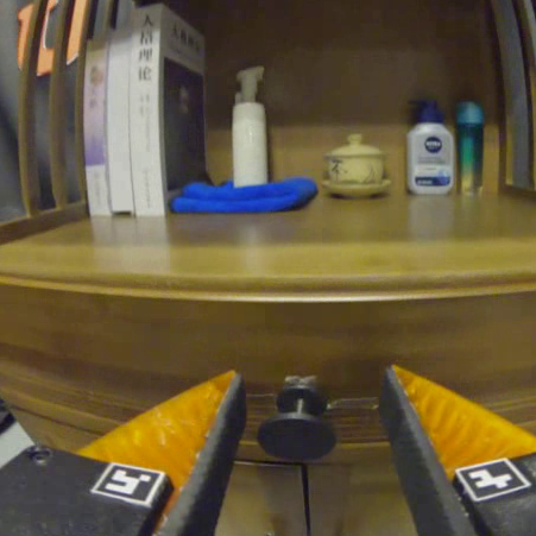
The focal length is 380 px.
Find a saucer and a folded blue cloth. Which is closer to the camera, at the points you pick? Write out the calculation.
Saucer: at (354, 193), depth ≈ 44.8 cm
Folded blue cloth: at (244, 196), depth ≈ 38.5 cm
Comparison: 38.5 < 44.8
Answer: folded blue cloth
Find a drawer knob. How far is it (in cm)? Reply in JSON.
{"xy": [298, 427], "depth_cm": 14.4}
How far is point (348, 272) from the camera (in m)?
0.189
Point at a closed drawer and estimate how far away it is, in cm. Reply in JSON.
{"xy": [314, 345], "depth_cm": 17.9}
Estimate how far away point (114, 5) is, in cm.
37.5
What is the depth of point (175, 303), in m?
0.179
